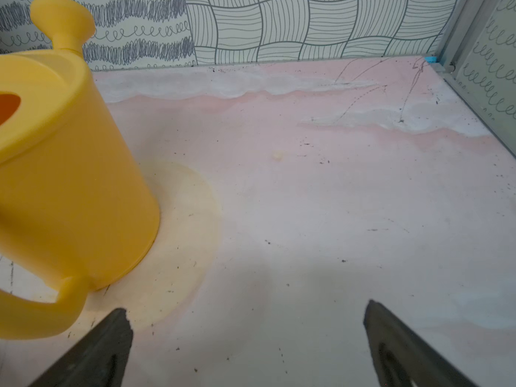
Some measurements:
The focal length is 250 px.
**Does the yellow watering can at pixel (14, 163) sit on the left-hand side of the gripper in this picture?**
yes

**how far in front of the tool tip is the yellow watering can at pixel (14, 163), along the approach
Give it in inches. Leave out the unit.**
1.1

